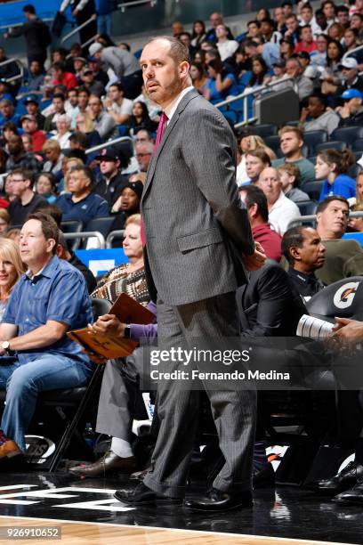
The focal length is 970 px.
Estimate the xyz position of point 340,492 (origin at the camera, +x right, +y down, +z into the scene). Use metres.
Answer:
(0.65, 0.90, 3.96)

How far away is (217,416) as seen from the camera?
3586mm

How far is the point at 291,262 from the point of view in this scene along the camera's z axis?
212 inches

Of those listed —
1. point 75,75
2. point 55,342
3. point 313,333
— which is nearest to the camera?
point 313,333

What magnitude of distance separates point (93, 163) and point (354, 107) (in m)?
3.12

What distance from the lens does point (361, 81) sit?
458 inches

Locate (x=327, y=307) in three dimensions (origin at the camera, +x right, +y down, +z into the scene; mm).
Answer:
(657, 158, 4363)

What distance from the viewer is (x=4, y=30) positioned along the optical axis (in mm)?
19359

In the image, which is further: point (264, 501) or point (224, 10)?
point (224, 10)

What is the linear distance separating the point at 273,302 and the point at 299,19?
10946 mm

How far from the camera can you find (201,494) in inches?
159

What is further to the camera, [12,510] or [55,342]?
[55,342]

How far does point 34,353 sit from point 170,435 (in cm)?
173

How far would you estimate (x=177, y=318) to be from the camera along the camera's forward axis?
3.63 meters

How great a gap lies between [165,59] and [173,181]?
1.50 ft

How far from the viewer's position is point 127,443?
15.5ft

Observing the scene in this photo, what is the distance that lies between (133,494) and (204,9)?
14.6 metres

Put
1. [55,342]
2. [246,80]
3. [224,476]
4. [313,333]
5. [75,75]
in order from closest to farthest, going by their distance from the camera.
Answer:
[224,476]
[313,333]
[55,342]
[246,80]
[75,75]

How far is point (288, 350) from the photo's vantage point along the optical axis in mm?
4352

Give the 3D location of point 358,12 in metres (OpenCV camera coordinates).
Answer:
(2.38, -3.48, 13.03)

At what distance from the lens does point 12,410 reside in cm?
487

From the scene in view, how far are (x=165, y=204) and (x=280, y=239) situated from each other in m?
2.28

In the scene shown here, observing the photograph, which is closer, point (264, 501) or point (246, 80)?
point (264, 501)
